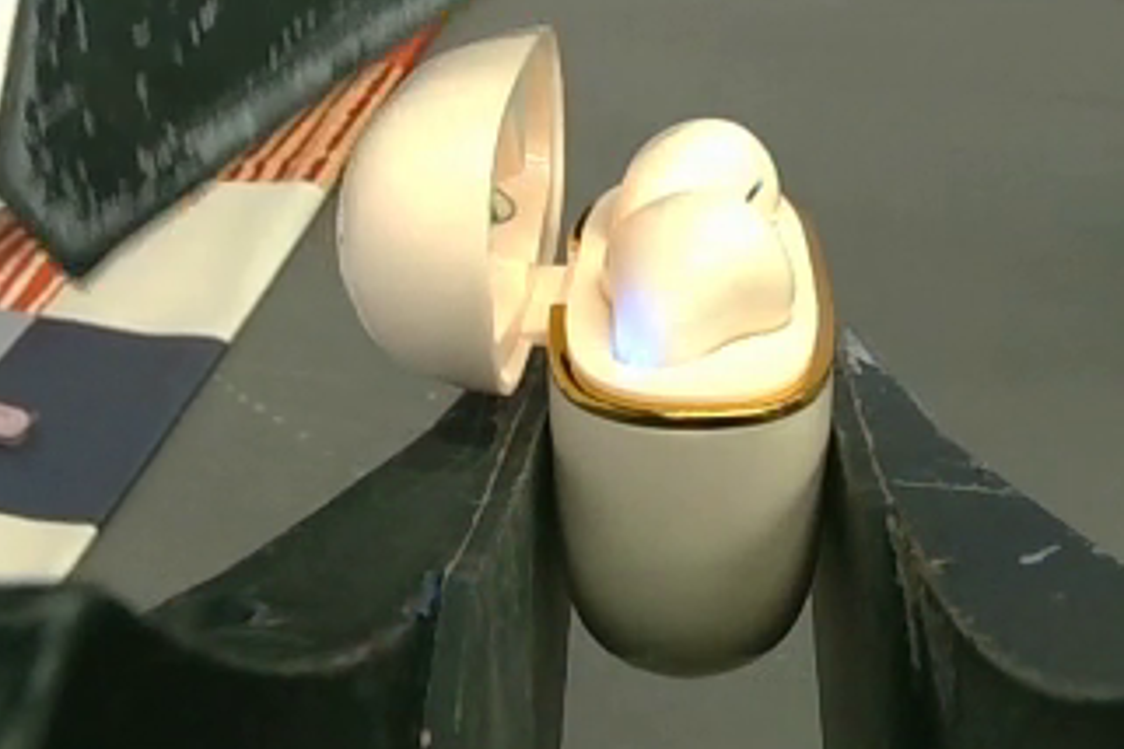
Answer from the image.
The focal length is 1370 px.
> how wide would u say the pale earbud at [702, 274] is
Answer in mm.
15 mm.
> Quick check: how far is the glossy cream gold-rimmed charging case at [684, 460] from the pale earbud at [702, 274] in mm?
14 mm.
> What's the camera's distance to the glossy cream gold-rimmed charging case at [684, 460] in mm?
103 mm.
